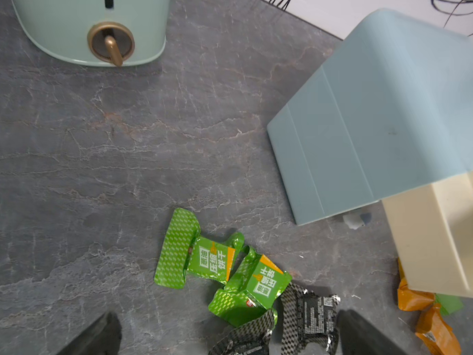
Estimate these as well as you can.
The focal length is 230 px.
The distance separating the black checkered cookie packet at pixel (306, 328) from the fingertips is 0.179 metres.
Depth-wise, along the approach, the mint-green toaster lies in front of the fingers by 0.168 metres.
The TCP must translate sideways to align with the mint-green toaster, by 0.108 metres to the left.
The side offset from the fingertips to the green cookie packet at pixel (199, 255) works out to 0.026 metres to the left.
Moving straight along its axis, the tool tip reaches the level of the green cookie packet at pixel (199, 255) after 0.102 metres.
In the gripper frame, the vertical correction needed to align with the mint-green toaster is 0.117 metres up.
